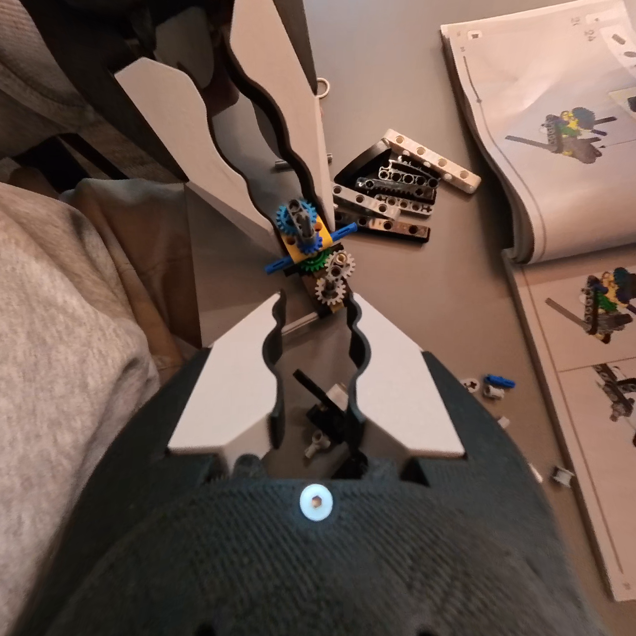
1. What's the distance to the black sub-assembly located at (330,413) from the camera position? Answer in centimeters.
14.9
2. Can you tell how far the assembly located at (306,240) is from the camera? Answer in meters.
0.133
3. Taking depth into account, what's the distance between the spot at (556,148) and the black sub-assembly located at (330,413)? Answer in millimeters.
204
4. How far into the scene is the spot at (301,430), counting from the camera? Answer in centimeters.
16.2
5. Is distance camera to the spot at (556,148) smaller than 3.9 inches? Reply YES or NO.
NO.
